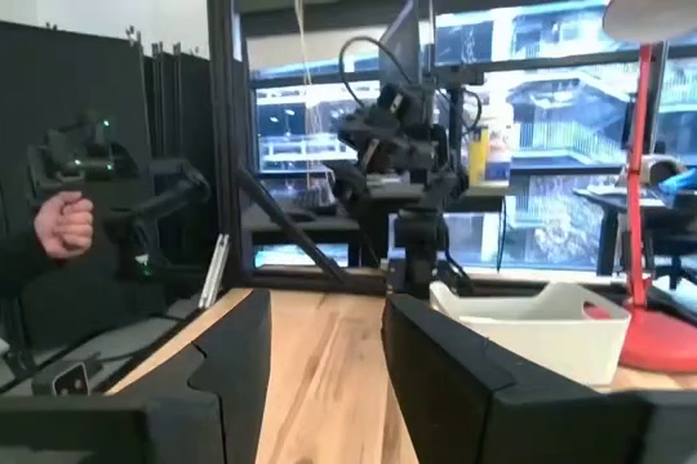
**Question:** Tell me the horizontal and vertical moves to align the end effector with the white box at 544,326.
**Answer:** 0.255 m to the right and 0.191 m down

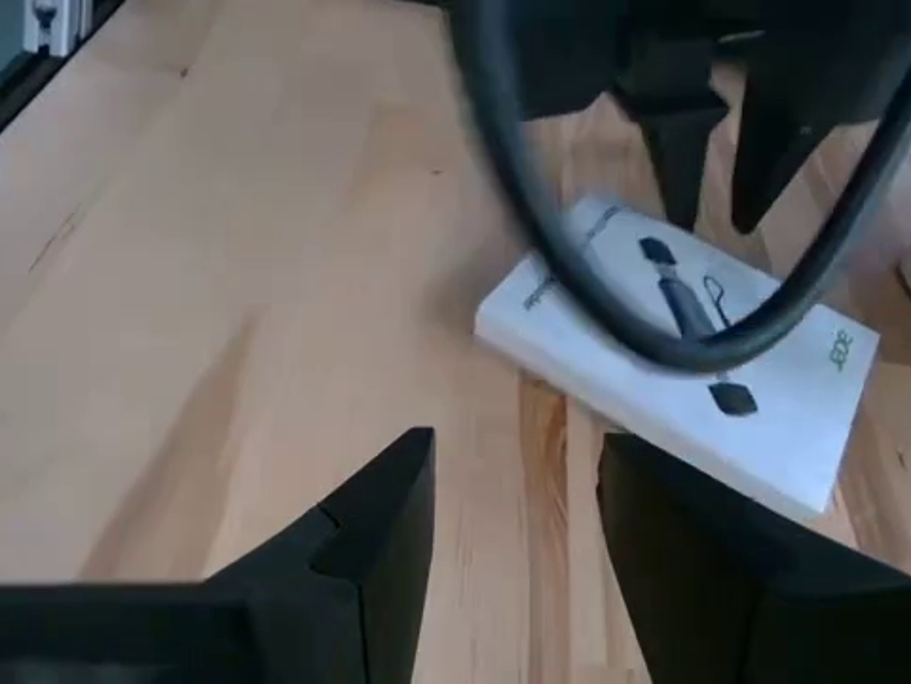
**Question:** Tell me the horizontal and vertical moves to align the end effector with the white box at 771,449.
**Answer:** 0.077 m to the right and 0.034 m down

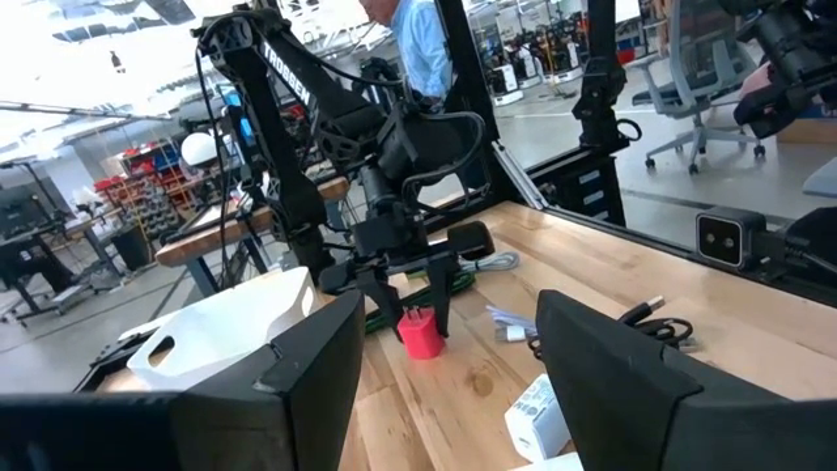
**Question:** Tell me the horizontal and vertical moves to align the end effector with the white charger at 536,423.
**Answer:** 0.062 m to the right and 0.144 m down

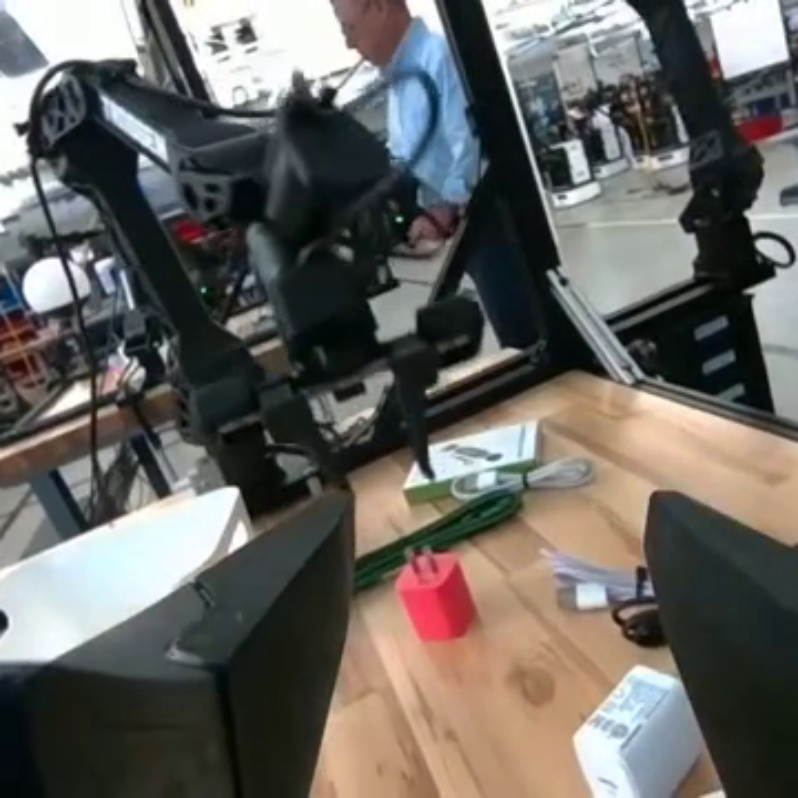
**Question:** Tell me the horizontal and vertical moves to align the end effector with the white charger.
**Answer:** 0.061 m to the right and 0.154 m down

